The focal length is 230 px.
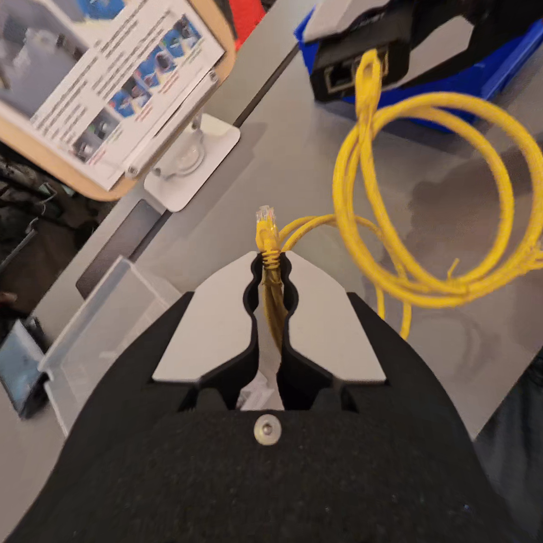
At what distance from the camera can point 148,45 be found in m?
0.32

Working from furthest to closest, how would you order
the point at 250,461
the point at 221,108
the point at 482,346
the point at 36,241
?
the point at 36,241 > the point at 221,108 > the point at 482,346 > the point at 250,461

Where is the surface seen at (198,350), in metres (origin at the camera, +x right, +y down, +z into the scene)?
(-0.023, 0.024, 0.071)

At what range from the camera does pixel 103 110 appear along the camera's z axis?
324 mm

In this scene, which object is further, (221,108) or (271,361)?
(221,108)

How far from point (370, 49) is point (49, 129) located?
0.41m

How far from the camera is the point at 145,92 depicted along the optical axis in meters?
0.34

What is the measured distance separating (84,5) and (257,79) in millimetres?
325

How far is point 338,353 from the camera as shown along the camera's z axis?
0.07 m

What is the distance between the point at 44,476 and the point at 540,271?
32.45 inches

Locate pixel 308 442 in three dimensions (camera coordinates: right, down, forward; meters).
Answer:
(0.008, 0.035, 0.047)

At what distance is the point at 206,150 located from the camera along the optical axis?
1.649 ft

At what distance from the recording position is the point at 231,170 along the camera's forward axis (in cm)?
46.4

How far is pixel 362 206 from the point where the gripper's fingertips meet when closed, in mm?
267

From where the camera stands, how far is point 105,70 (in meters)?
0.31

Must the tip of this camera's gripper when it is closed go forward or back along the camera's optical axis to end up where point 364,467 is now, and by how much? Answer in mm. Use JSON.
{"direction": "back", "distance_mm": 100}

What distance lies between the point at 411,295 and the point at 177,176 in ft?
1.75

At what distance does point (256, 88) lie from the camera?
50.8 cm

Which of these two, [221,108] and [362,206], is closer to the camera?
[362,206]

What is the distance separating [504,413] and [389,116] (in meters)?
0.40

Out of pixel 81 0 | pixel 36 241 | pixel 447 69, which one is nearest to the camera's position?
pixel 447 69

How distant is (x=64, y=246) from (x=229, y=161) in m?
2.06

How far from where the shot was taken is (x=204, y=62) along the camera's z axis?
1.150 feet

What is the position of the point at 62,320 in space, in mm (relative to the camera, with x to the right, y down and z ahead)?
(-473, 111, 515)

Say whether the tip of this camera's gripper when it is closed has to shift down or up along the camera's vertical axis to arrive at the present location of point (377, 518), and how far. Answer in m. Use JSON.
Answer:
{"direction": "down", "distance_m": 0.051}

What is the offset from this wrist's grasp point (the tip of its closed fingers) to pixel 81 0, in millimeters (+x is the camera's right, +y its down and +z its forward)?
(-234, -327, 139)

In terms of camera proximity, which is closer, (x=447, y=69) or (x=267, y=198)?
(x=447, y=69)
